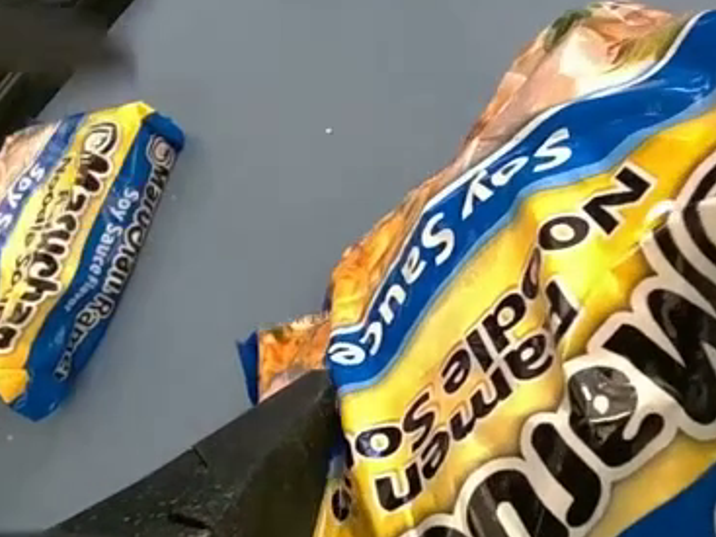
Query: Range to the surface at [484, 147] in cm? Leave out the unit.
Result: 10.4
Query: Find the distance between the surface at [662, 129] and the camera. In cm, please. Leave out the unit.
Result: 7.4
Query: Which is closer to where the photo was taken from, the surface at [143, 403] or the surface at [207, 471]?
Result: surface at [207, 471]
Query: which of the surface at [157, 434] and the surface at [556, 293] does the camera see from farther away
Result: surface at [157, 434]
